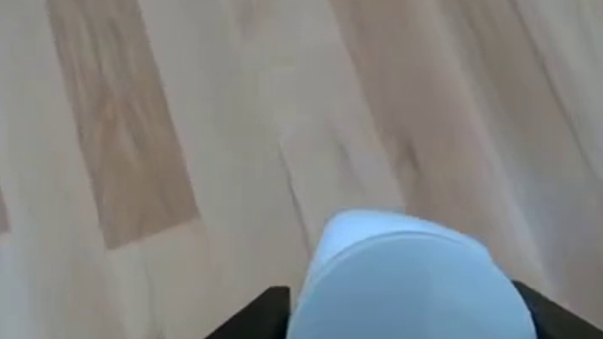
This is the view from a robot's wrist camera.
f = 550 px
(1) What's the camera depth reading for the surface at (491, 234) in cm?
Solution: 22.4 cm
(2) Along the viewing direction, how far away is the surface at (520, 68) in cm?
Solution: 23.9 cm
(3) What is the depth value of the surface at (191, 184) in cm?
Solution: 25.4 cm
(4) what is distance of the surface at (370, 183) to the camera
In cm, please.
Solution: 23.9 cm
(5) Please report the distance between the lens and the surface at (486, 45). In cm, please.
Solution: 24.5 cm
(6) For this image, determine the depth of the surface at (106, 281). In cm, please.
Solution: 24.9 cm
(7) Estimate the distance between the camera and the surface at (114, 126). In cm, please.
Solution: 26.9 cm
